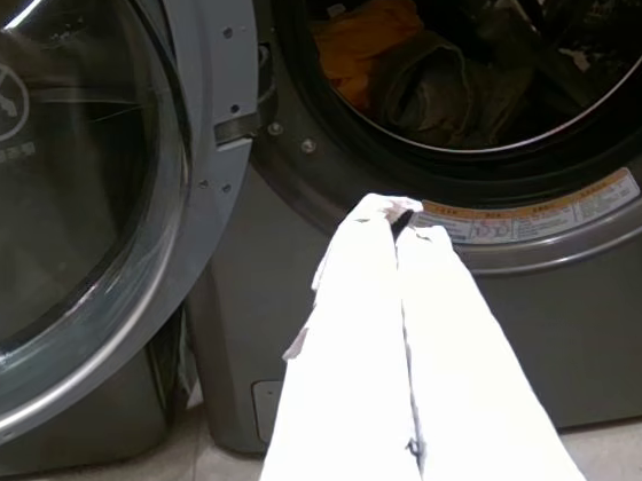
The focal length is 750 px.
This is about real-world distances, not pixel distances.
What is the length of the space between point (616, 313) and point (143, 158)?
0.549 metres

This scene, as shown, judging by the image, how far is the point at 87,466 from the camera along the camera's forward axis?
3.081ft

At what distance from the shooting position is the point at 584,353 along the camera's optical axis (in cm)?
86.8

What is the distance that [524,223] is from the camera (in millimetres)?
776

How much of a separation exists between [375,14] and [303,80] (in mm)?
420

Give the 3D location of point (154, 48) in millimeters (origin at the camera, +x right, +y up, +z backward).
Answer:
(-115, 132, -530)

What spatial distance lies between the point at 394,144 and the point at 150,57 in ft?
1.104

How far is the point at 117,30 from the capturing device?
0.517m

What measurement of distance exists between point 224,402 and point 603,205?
47.1cm

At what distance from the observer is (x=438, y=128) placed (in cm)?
99.2

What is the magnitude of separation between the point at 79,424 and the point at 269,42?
506 mm

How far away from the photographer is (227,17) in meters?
0.552

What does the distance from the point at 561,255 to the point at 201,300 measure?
37.3cm

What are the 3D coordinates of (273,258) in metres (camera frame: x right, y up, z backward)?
(-0.047, -0.017, -0.746)

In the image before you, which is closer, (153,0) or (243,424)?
(153,0)

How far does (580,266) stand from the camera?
788 millimetres

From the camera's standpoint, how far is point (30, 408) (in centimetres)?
55.2

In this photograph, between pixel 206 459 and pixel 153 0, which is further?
pixel 206 459

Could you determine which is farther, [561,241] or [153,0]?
[561,241]

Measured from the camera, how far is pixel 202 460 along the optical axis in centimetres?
94.2

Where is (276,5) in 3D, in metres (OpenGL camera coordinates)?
(-0.037, 0.195, -0.641)
